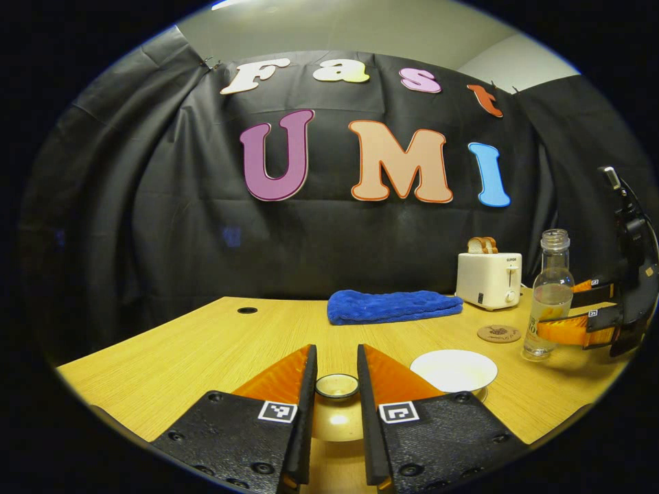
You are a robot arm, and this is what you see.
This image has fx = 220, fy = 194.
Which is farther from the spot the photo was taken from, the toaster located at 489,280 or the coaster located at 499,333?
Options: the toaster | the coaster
the toaster
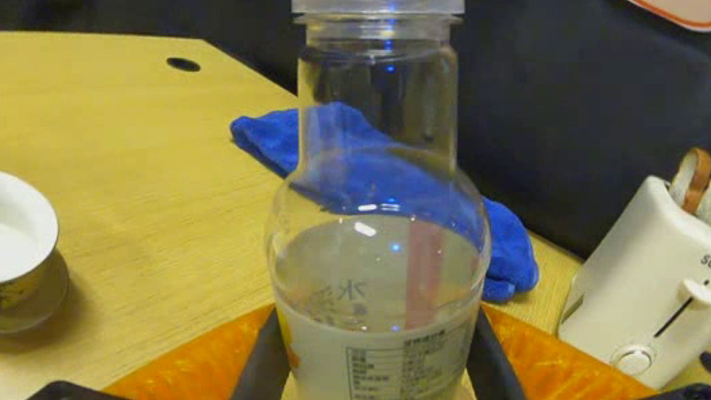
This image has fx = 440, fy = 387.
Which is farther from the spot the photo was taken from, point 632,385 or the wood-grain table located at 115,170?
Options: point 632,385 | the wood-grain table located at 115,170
the wood-grain table located at 115,170
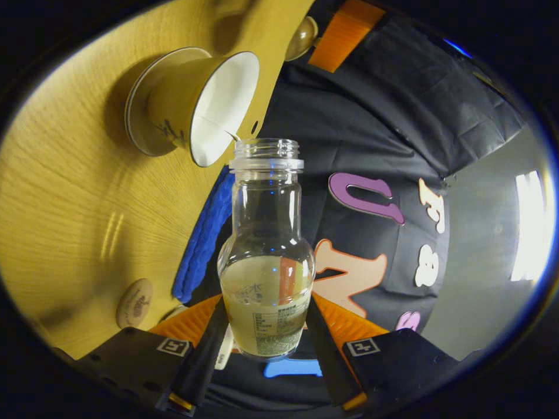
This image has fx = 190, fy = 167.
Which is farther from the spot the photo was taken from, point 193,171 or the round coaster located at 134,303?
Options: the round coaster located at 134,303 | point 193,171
point 193,171
